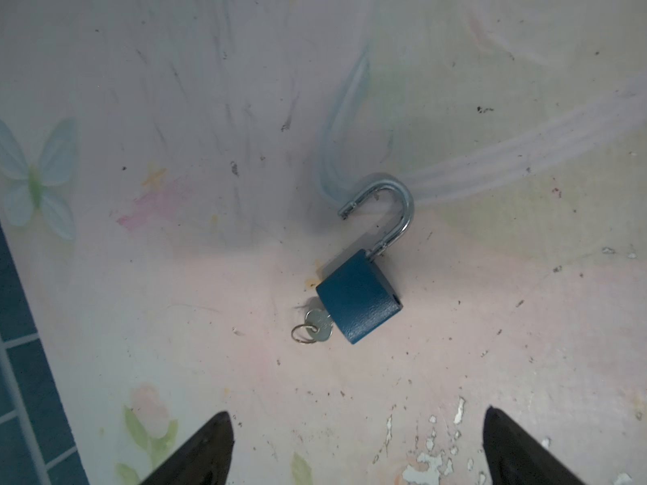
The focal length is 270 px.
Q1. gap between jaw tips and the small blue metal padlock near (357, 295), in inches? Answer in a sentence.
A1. The distance from the fingertips to the small blue metal padlock near (357, 295) is 2.5 in.

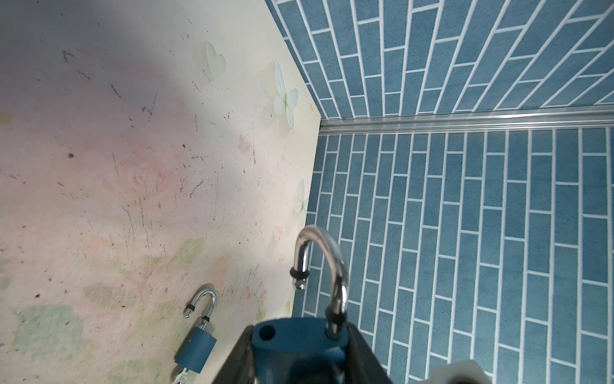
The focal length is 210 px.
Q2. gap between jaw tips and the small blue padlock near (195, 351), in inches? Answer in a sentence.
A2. The distance from the fingertips to the small blue padlock near (195, 351) is 9.4 in.

